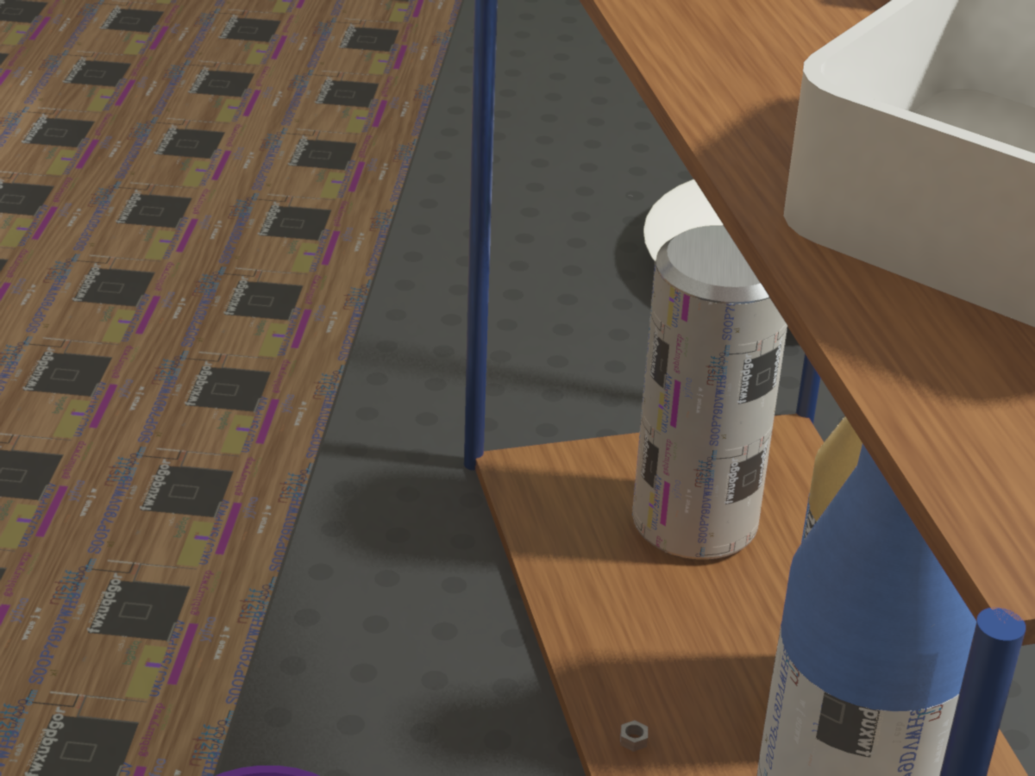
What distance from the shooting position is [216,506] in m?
1.930

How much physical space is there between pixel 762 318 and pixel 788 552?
0.124m

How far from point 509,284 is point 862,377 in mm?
556

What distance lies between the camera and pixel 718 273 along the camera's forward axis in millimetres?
701

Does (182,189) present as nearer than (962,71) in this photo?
No

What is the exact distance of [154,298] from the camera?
2.241 metres

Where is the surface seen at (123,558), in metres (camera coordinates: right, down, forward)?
(-0.392, 0.170, 1.859)

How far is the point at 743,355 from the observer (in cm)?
70.8

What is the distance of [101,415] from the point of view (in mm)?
2050

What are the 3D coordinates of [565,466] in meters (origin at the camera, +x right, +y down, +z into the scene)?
(0.021, 0.034, 0.820)

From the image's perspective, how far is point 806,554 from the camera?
0.549 metres

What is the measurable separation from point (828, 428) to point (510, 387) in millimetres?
149

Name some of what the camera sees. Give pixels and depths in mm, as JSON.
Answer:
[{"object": "nut", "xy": [634, 730], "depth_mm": 689}]

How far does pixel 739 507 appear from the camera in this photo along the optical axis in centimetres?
75.5

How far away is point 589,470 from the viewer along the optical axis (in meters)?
0.818

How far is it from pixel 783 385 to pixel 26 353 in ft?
4.693

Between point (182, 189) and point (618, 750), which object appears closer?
point (618, 750)

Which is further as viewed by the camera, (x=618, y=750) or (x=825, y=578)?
(x=618, y=750)
